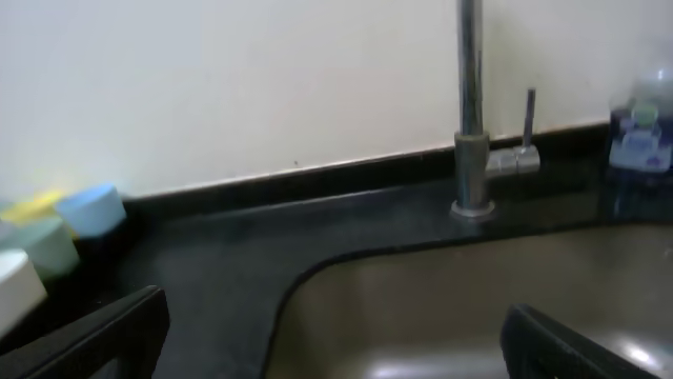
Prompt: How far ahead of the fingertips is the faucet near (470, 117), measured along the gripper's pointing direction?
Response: 24.8 centimeters

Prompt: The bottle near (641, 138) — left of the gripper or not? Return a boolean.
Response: false

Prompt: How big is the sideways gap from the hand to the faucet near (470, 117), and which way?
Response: right by 10.9 centimeters

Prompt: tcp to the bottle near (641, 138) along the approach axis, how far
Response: 25.6 centimeters

